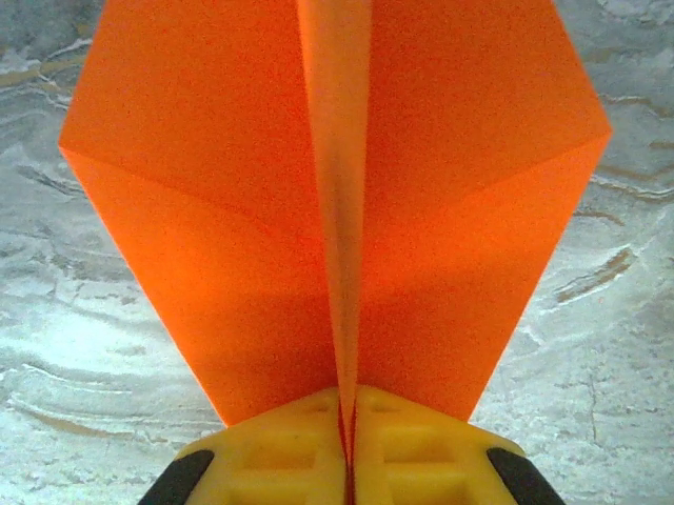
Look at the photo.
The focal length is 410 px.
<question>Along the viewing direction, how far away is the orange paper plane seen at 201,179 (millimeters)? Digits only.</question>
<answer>75</answer>
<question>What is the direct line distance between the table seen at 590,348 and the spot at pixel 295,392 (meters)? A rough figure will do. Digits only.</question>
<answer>0.08</answer>
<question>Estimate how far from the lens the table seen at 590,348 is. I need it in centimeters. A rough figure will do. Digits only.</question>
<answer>11</answer>
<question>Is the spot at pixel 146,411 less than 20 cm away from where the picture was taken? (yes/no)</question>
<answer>yes</answer>
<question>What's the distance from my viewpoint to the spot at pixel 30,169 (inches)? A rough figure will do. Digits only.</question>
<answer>3</answer>
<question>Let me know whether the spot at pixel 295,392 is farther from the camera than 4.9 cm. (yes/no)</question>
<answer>yes</answer>
